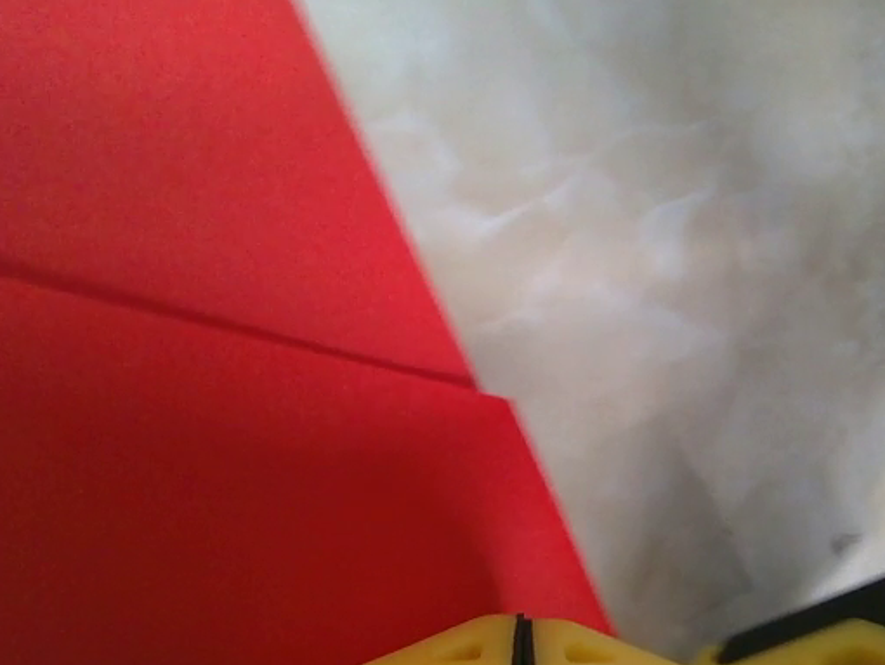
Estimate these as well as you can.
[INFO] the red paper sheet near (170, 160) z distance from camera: 7.1 centimeters
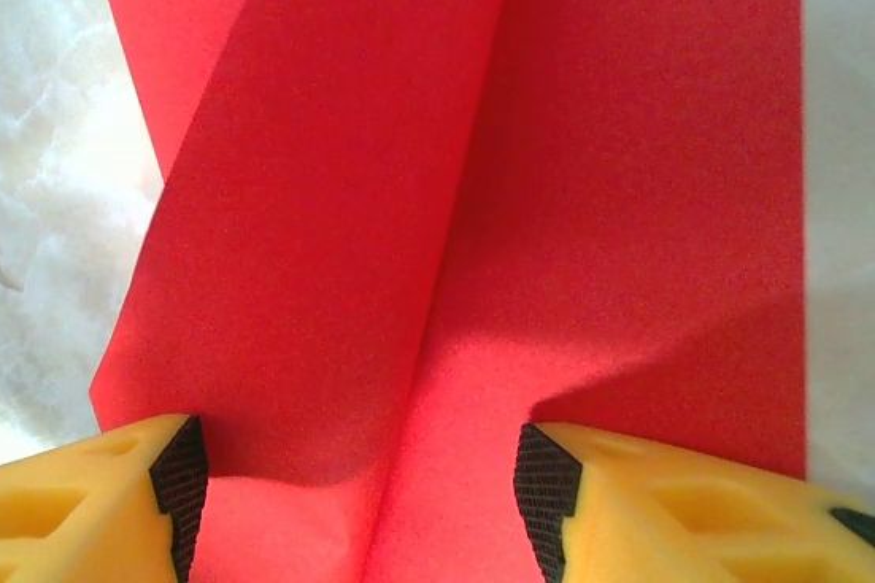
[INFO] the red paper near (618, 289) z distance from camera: 7.6 centimeters
